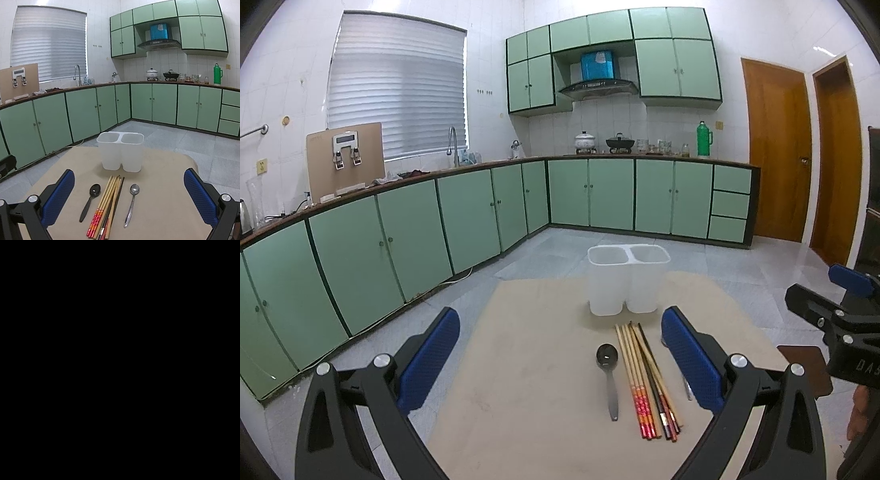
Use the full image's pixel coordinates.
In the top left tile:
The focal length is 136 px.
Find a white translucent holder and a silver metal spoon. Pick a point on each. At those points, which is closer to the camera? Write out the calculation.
White translucent holder: pixel (121, 155), depth ≈ 45.5 cm
Silver metal spoon: pixel (132, 203), depth ≈ 32.9 cm
Compare the depths: 32.9 < 45.5
Closer to the camera: silver metal spoon
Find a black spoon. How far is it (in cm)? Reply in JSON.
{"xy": [90, 201], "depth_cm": 33.6}
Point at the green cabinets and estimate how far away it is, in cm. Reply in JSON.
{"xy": [85, 115], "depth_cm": 182.3}
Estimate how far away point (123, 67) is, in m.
3.116
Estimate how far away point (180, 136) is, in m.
1.941
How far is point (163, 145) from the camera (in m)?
1.724
